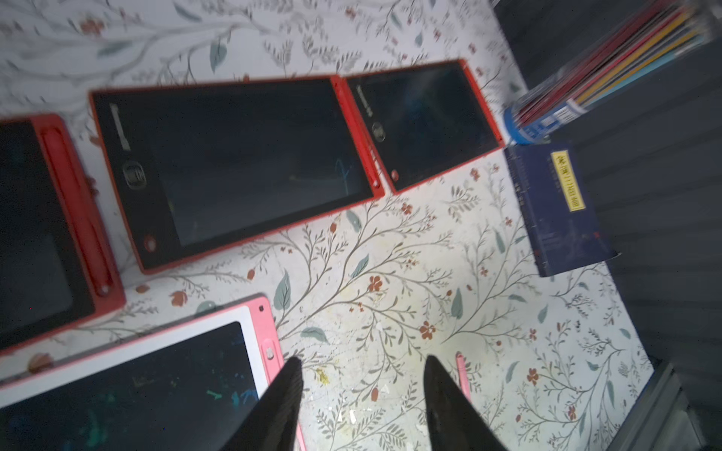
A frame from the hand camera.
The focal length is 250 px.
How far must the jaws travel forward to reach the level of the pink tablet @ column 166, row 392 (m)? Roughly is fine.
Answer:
0.04 m
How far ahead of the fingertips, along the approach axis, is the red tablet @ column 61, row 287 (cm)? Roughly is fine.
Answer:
7 cm
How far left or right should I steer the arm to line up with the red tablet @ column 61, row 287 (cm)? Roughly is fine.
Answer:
19 cm to the left
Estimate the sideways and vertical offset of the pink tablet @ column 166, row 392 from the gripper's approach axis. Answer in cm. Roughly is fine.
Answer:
13 cm to the left; 9 cm down
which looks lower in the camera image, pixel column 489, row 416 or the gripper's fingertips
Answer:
pixel column 489, row 416
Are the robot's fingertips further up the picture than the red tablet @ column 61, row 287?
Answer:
no
